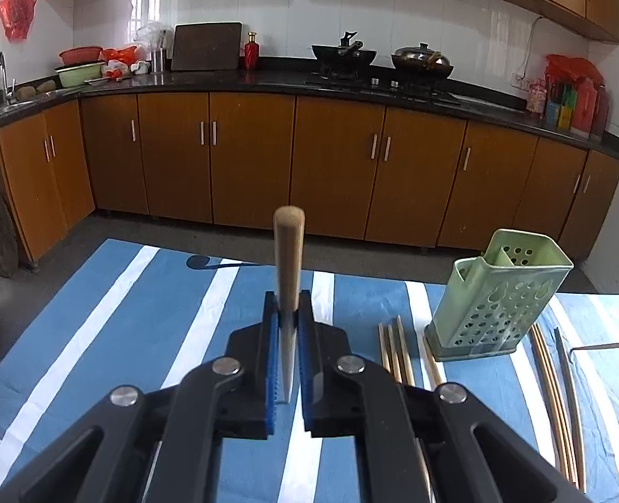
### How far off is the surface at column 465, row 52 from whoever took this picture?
1.51 m

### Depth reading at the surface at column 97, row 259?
0.42 m

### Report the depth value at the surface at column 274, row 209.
1.55 m

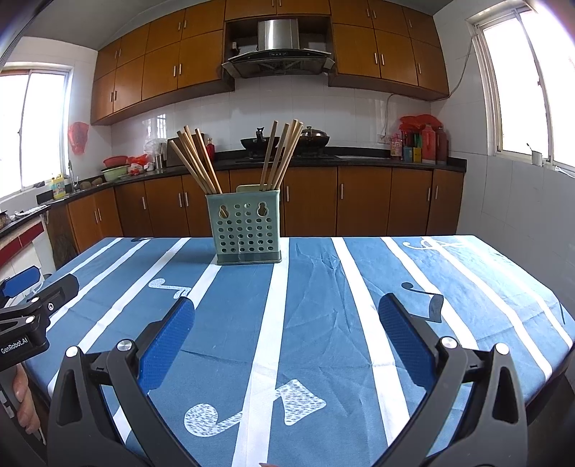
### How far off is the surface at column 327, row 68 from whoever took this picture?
1.54 m

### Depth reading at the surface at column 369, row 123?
1.82 m

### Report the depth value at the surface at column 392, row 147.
1.81 m

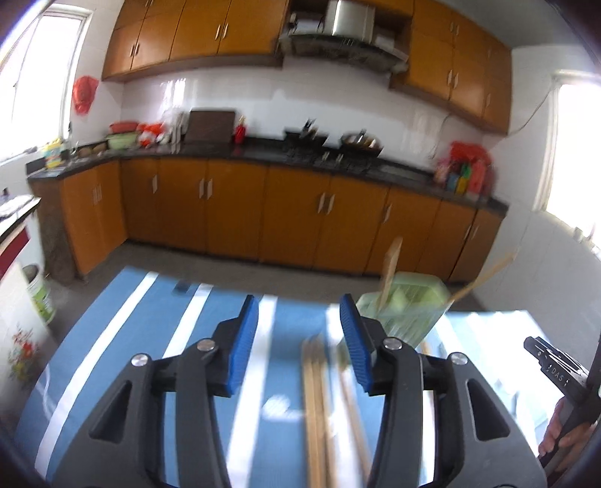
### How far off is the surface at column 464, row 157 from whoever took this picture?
1.52 m

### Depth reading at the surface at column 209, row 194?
1.36 m

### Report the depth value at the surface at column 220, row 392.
0.06 m

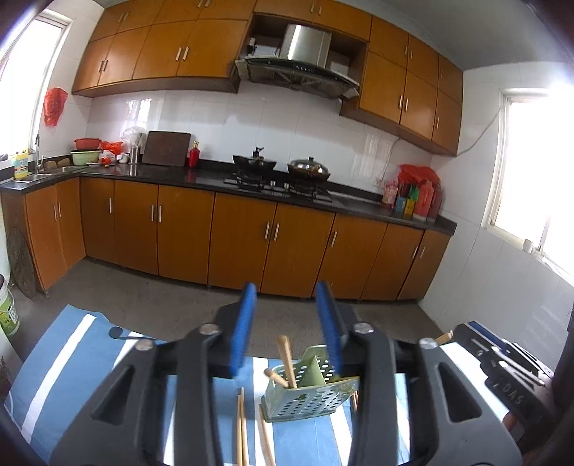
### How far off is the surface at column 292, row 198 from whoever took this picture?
1.32 m

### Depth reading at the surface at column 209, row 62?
1.09 m

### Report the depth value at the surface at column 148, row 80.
1.09 m

